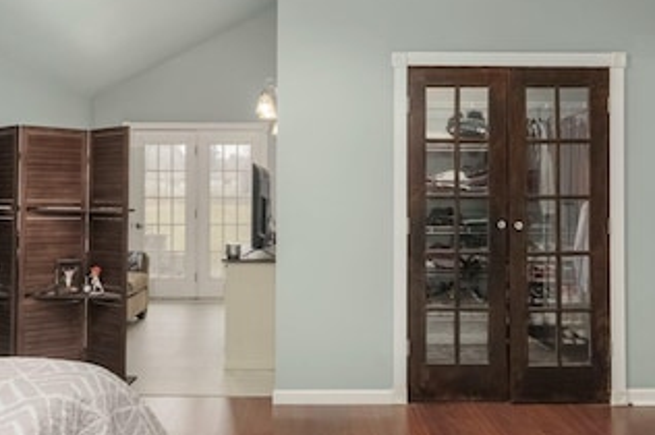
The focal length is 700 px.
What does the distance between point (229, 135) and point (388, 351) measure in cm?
480

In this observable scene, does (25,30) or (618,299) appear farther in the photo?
(25,30)

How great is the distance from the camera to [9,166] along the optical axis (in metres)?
4.05

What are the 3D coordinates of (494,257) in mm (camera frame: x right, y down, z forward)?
(978, 235, 4122)

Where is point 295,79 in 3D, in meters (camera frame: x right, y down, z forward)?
(-0.19, -0.80, 4.01)

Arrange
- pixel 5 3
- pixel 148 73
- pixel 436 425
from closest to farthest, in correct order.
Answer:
pixel 436 425 < pixel 5 3 < pixel 148 73

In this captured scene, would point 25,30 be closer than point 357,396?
No

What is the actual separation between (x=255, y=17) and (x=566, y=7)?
15.2 ft

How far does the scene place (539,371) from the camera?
4118 millimetres

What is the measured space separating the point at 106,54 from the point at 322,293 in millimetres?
4028

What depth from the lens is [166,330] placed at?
6.39 meters

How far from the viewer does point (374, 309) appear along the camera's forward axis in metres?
4.06

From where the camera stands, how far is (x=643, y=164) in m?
4.13

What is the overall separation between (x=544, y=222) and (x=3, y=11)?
3.99 meters

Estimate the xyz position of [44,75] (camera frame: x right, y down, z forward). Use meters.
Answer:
(-2.67, -1.34, 6.46)

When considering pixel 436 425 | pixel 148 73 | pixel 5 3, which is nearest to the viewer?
pixel 436 425

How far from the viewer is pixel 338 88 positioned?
4030 millimetres

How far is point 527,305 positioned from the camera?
13.5ft

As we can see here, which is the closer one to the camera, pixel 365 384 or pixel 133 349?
pixel 365 384

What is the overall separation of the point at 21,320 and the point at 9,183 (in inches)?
31.8

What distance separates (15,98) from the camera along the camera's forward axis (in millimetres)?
5893

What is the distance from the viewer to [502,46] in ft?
13.5

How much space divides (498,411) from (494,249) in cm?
91
